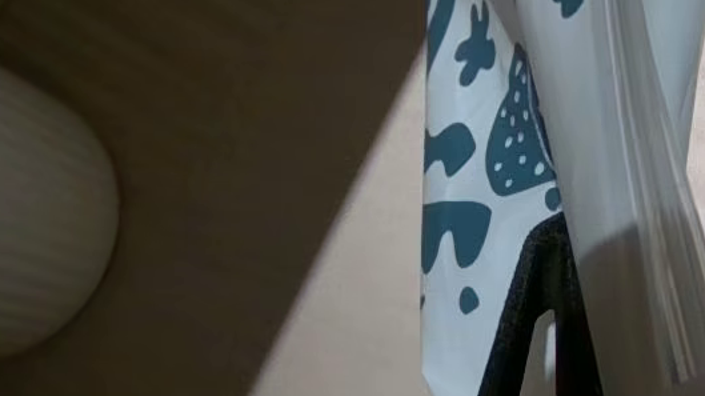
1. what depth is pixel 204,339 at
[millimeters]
Around 275 mm
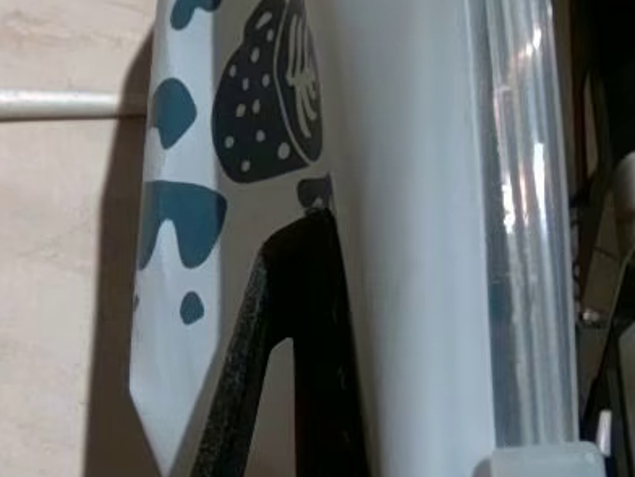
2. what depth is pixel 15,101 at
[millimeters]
Around 289 mm
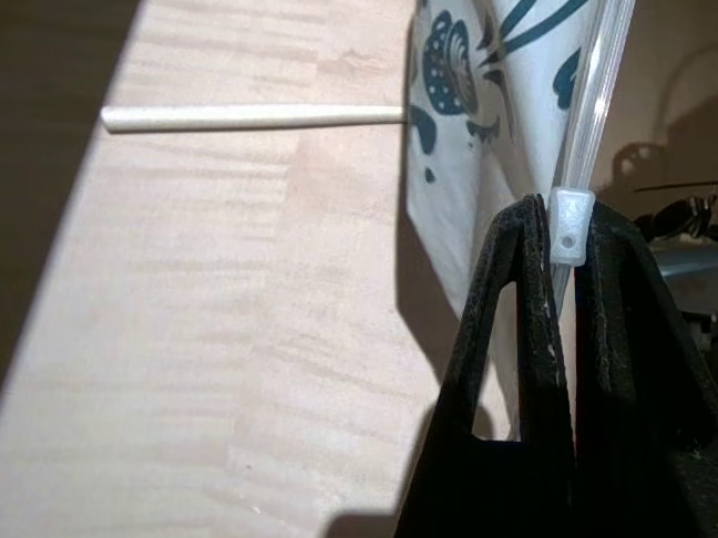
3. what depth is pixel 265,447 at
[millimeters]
Around 267 mm
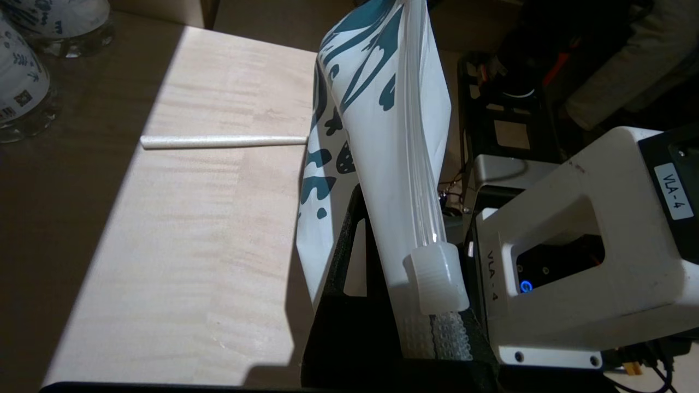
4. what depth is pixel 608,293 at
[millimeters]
Around 268 mm
